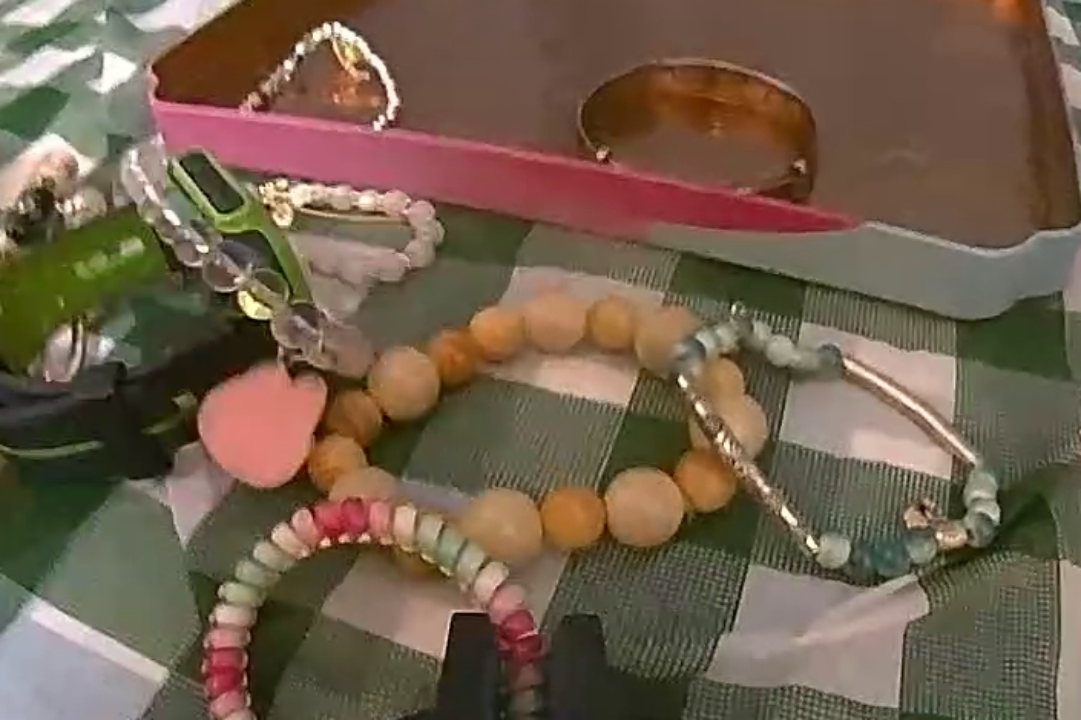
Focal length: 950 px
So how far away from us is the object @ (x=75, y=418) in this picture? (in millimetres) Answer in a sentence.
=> It's roughly 144 mm from the lens.
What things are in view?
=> Several beaded bracelets, a metal bangle, a pink heart-shaped charm, a shallow tray and some dark and green bands are in view.
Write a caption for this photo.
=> Assorted bracelets lie in and around a shallow tray on a checked cloth.
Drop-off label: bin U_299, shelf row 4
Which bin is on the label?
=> U_299
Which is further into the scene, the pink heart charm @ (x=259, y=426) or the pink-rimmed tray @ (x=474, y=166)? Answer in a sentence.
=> My answer is the pink-rimmed tray.
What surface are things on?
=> A green and white checked cloth
